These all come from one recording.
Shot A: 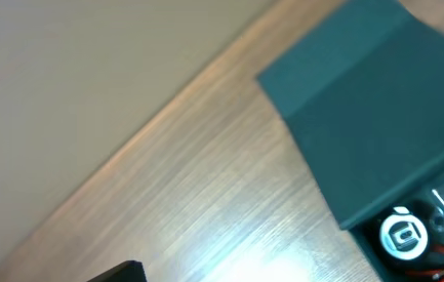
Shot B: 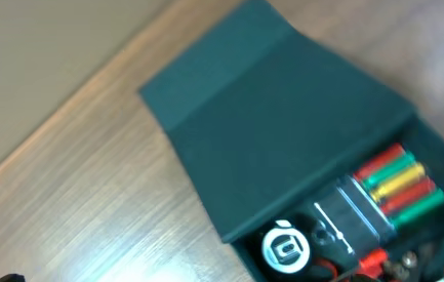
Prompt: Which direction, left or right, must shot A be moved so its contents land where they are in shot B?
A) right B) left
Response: B

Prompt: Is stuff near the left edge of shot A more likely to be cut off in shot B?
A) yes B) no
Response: A

